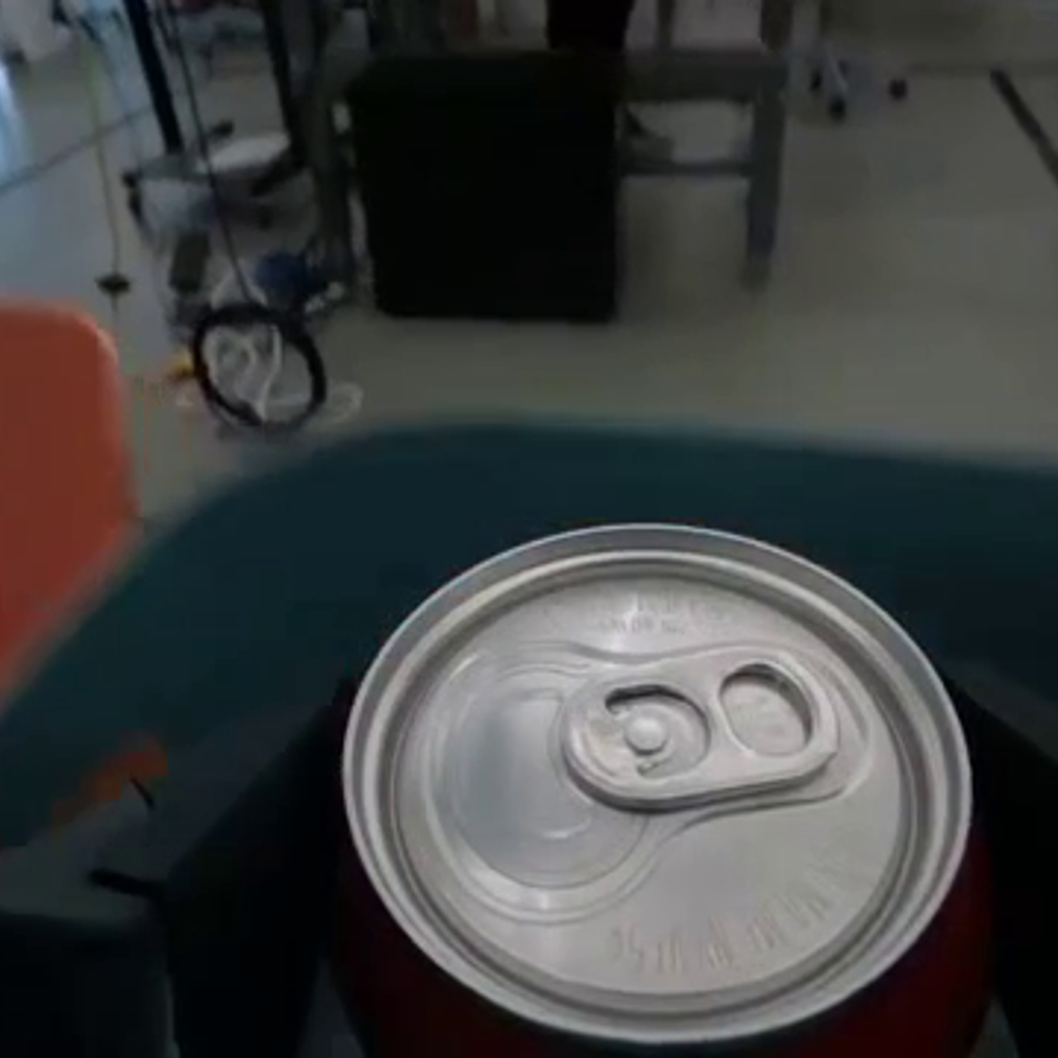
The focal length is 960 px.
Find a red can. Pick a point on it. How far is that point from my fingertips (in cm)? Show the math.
Where the fingertips would meet: pixel (624, 696), depth ≈ 10.9 cm
Red can: pixel (659, 768), depth ≈ 8.2 cm
Forward = object depth - fingertip depth = 8.2 - 10.9 = -2.7 cm
Right of the fingertips ≈ 0.1 cm
Down from the fingertips ≈ 0.2 cm
Straight-line distance = sqrt(forward^2 + right^2 + down^2) = sqrt((-2.7)^2 + 0.1^2 + 0.2^2) = 2.7 cm
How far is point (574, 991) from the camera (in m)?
0.068
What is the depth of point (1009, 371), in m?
2.034
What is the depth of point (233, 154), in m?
2.781
